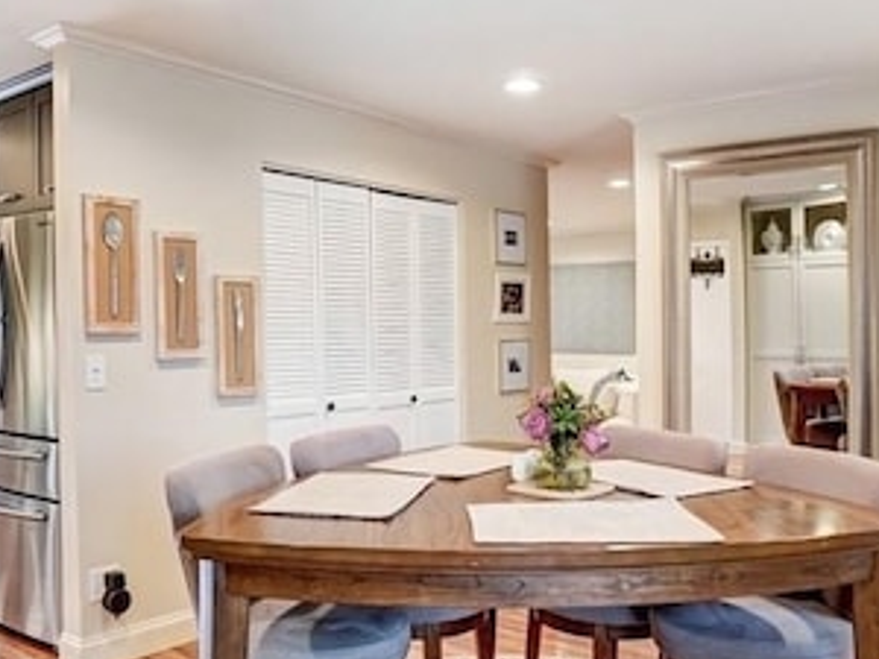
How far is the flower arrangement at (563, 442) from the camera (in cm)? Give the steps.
Edges: (562, 381), (562, 490)
True size ≈ 26.7 cm
Apparent size = 490 - 381 = 109 px
Focal length ≈ 850 px
Depth = focal length · true size / apparent size = 850 · 26.7 / 109 = 208.2 cm
